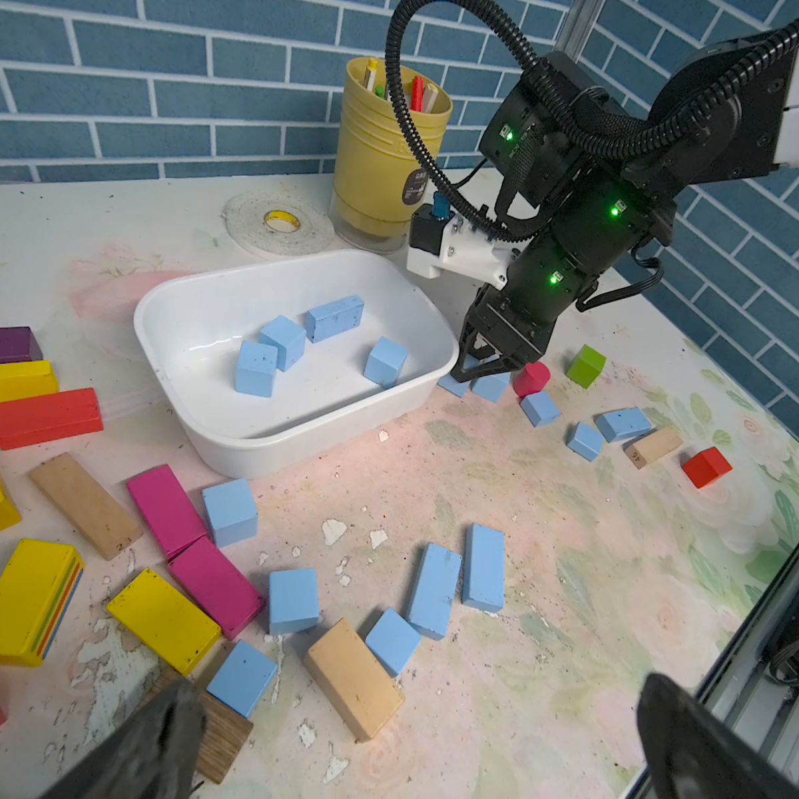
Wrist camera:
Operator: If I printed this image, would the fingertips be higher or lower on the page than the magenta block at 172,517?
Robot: In the image, the fingertips appear lower than the magenta block at 172,517.
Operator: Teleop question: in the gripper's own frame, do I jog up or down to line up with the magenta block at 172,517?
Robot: Go down.
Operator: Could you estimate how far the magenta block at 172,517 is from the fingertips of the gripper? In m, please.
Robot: Something like 0.261 m.
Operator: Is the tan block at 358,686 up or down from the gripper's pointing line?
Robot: Move the gripper down.
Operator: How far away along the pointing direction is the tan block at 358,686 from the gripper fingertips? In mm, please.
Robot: Still 109 mm.
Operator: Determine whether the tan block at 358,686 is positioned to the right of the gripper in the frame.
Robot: No
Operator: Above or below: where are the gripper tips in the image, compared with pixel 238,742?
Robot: In the image, the gripper tips are above pixel 238,742.
